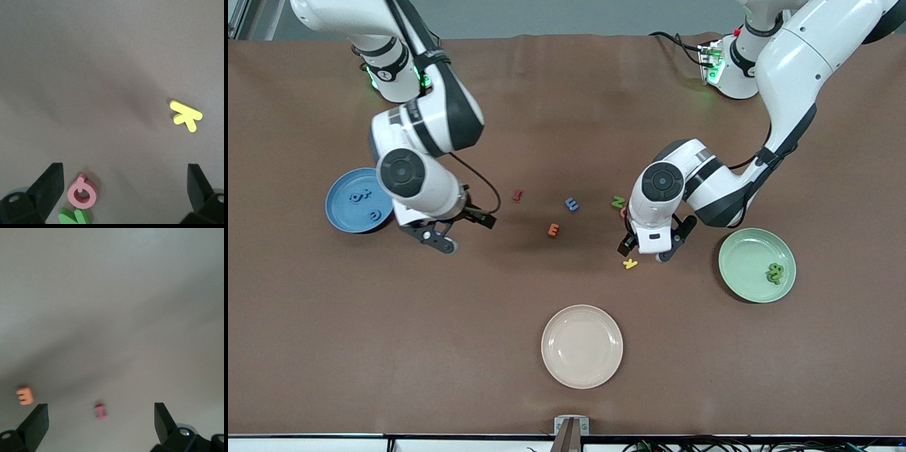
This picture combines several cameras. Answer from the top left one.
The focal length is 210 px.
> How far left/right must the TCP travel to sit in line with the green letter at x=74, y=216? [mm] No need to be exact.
left: 64
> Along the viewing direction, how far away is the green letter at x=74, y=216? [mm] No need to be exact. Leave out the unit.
243
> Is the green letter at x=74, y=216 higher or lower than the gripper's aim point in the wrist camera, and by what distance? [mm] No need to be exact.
down: 85
